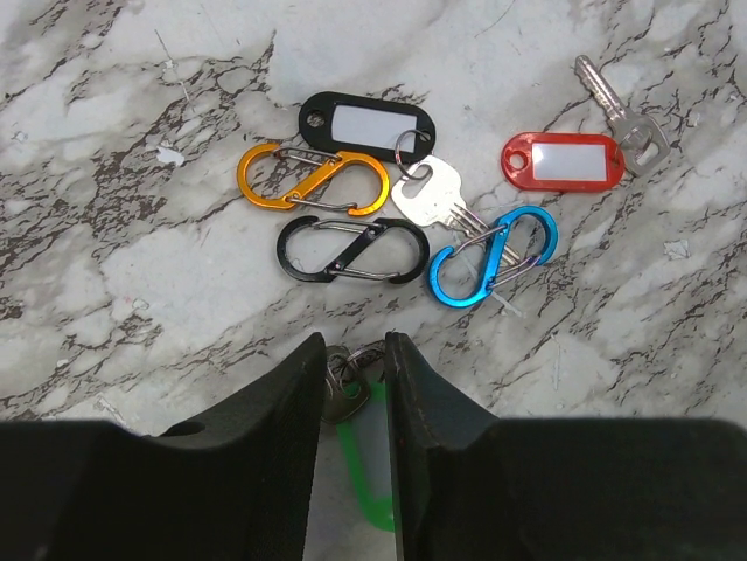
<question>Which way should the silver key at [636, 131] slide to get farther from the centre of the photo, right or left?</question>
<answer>Right.</answer>
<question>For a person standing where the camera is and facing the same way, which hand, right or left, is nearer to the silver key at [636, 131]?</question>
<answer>Right.</answer>
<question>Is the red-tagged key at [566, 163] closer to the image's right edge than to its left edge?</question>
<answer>Yes.</answer>
